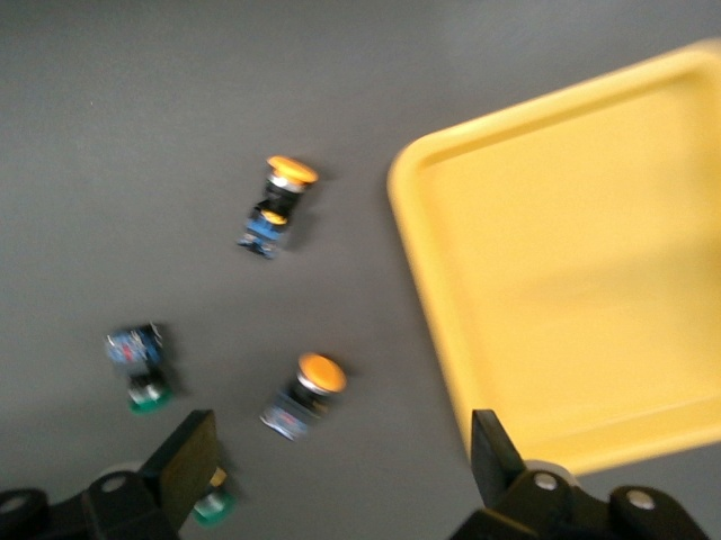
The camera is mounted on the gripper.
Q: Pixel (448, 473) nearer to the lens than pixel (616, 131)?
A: Nope.
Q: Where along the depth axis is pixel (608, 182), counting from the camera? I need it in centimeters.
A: Roughly 35.8 centimetres.
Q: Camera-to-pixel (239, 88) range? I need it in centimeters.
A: Roughly 35.0 centimetres.
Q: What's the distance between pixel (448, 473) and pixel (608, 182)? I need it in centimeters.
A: Roughly 31.5 centimetres.
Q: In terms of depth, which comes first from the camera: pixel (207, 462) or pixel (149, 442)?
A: Pixel (207, 462).
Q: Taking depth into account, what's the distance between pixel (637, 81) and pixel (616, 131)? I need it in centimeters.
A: Roughly 3.8 centimetres.
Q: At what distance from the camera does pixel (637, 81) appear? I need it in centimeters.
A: Roughly 32.2 centimetres.
